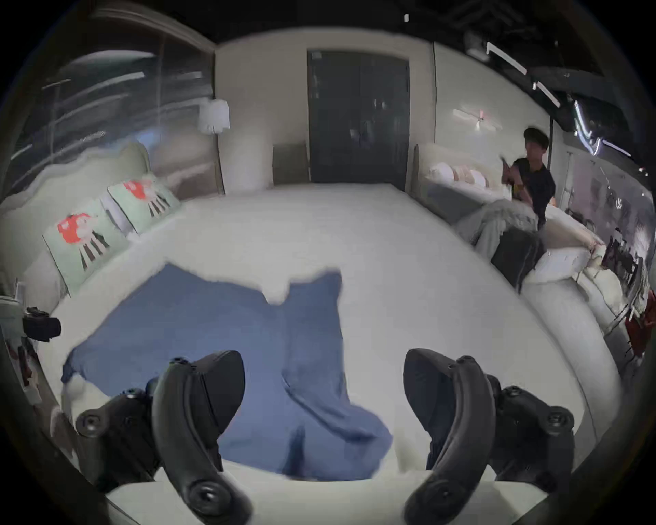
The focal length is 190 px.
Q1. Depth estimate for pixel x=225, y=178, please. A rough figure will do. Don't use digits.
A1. Two hundred forty-nine centimetres.

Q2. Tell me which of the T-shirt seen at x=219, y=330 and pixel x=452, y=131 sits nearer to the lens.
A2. The T-shirt seen at x=219, y=330.

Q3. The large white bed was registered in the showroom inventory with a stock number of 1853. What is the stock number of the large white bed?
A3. 1853

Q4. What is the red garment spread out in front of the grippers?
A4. The garment spread out there is blue, not red, and it looks like a shirt.

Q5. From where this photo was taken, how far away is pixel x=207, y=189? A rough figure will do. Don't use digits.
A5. Two hundred fifteen centimetres.

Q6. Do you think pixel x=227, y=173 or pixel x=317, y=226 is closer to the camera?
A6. Pixel x=317, y=226.

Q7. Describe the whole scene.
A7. Two black robot grippers reach over a large white bed with a piece of clothing laid out on it. Patterned pillows rest against the headboard on the left, and a dark door is in the far wall. On the right, a person in dark clothing stands near other furniture under bright ceiling lights.

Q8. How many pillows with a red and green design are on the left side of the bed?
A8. There are two of them.

